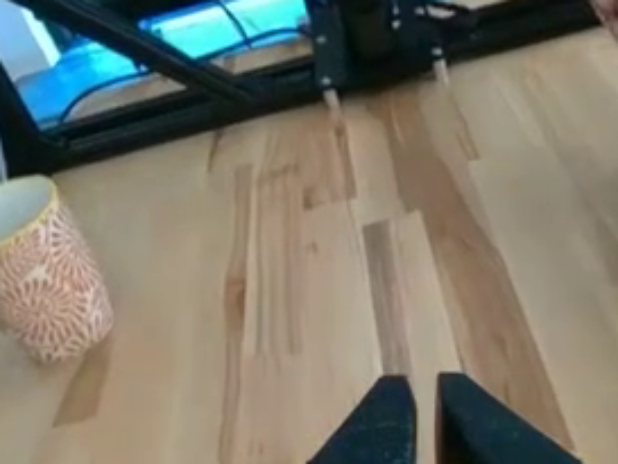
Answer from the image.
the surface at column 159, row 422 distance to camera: 0.442 m.
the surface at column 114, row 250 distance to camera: 0.616 m.
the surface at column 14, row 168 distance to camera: 0.756 m.
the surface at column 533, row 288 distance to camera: 0.441 m.
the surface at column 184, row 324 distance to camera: 0.510 m.
